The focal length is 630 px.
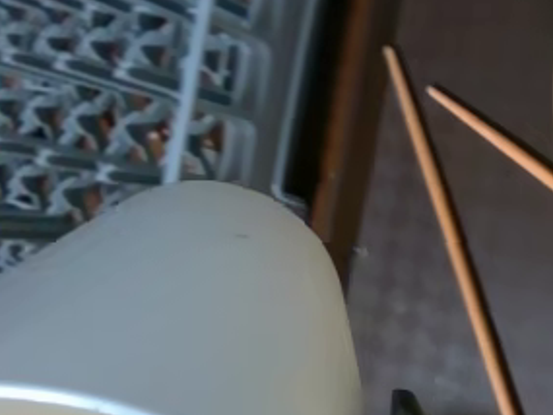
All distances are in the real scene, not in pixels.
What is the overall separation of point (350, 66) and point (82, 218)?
0.750 ft

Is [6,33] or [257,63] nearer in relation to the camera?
[257,63]

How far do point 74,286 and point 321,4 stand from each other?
0.288m

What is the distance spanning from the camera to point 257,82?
320 mm

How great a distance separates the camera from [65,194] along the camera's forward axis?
469 millimetres

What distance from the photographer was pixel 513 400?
11.12 inches

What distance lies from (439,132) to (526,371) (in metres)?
0.125

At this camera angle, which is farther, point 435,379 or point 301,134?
point 301,134

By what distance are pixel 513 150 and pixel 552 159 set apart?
1.9cm

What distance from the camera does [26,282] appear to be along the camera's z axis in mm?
87

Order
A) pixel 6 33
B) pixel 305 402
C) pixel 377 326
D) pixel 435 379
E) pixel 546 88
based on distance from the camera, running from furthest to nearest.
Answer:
1. pixel 6 33
2. pixel 377 326
3. pixel 435 379
4. pixel 546 88
5. pixel 305 402

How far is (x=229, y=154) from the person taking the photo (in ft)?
1.047

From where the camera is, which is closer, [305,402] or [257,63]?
[305,402]

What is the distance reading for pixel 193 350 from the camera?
0.075 meters

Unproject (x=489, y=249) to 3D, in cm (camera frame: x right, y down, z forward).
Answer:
(10.4, 2.0, 29.5)

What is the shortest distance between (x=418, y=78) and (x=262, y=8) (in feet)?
0.284

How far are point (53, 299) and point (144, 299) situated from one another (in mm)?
11

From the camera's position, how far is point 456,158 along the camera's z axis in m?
0.309

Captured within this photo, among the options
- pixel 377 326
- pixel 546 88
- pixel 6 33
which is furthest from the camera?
pixel 6 33

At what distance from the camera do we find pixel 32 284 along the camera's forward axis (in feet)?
0.281

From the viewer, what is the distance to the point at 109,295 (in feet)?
0.270

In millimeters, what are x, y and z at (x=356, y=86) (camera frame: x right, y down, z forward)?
(45, -67, 348)

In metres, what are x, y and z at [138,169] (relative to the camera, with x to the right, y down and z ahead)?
(-0.087, -0.024, 0.426)
